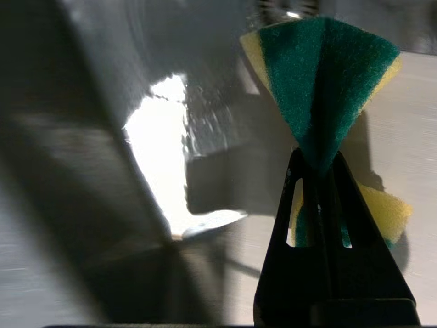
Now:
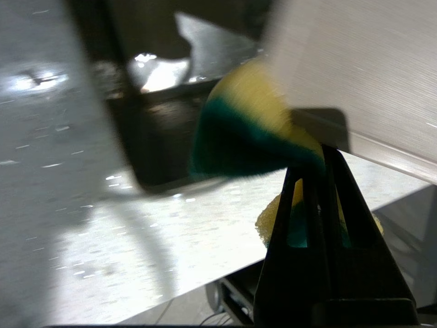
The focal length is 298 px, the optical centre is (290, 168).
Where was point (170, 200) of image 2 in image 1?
out of view
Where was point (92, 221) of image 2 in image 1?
out of view
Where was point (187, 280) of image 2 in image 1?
out of view
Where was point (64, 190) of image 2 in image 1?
out of view
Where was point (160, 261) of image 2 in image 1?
out of view
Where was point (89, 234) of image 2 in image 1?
out of view
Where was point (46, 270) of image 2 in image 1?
out of view
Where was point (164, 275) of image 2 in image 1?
out of view
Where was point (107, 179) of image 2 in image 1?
out of view
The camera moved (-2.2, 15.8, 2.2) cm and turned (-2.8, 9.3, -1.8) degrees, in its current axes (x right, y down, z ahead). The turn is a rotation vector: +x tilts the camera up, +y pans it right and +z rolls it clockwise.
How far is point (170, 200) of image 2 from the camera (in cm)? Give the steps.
In image 1: out of view, so can't triangulate
Estimated depth: about 21.7 cm
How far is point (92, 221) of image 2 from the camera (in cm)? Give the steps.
In image 1: out of view, so can't triangulate
Estimated depth: about 19.5 cm
